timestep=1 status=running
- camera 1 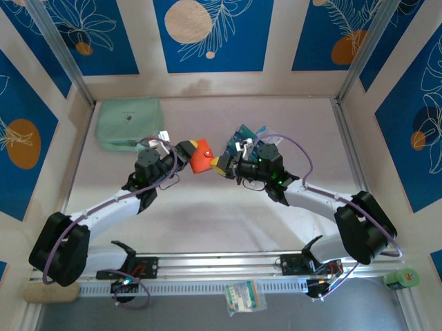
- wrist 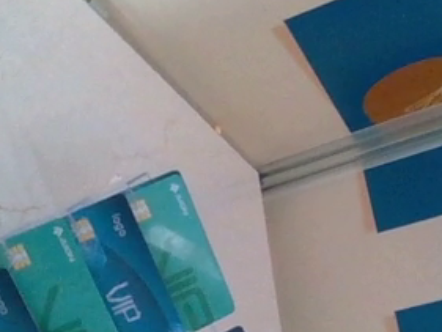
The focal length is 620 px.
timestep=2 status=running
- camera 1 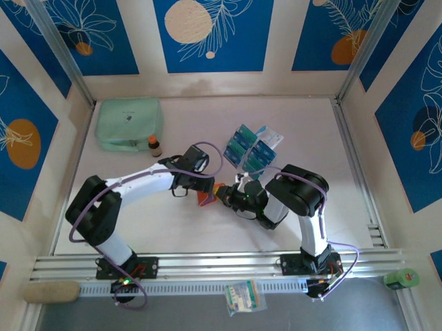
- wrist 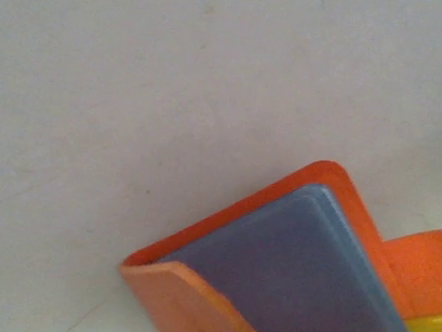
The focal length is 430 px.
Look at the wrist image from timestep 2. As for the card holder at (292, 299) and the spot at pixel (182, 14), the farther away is the spot at pixel (182, 14).
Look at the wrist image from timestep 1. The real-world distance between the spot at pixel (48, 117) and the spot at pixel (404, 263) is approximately 515 mm.
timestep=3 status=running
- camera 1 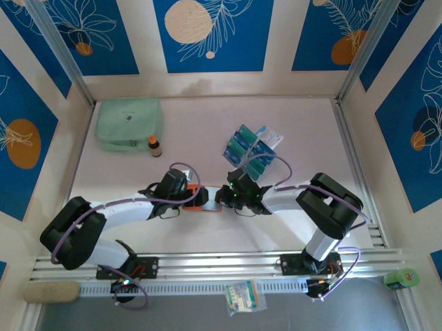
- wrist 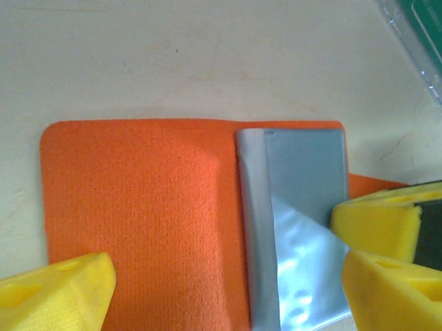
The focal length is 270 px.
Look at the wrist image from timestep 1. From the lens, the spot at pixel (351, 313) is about 785 mm away.
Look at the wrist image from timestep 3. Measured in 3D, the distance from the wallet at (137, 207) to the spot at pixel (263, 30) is 105 mm.
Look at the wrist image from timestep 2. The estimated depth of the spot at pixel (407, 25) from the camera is 153 mm.
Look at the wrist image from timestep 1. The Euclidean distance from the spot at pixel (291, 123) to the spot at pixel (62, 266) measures 553 mm.
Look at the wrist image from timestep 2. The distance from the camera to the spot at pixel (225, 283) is 114 mm.
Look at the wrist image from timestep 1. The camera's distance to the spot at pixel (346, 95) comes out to 782 mm.
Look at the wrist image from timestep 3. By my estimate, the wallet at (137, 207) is 102 mm from the camera.
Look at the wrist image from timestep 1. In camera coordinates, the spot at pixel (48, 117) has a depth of 451 mm.
